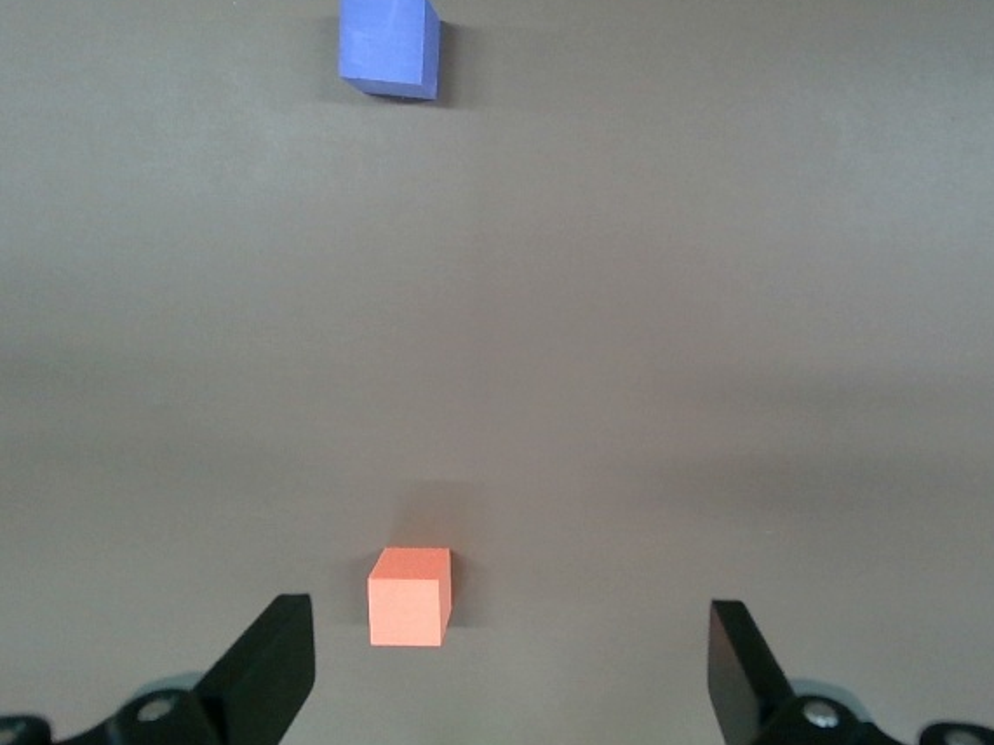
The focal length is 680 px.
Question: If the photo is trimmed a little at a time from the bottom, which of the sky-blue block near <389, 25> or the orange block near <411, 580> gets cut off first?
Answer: the orange block

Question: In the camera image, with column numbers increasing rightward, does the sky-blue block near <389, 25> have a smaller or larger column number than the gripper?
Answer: smaller

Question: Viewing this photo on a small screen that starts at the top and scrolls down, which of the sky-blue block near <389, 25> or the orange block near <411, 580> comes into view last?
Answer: the orange block

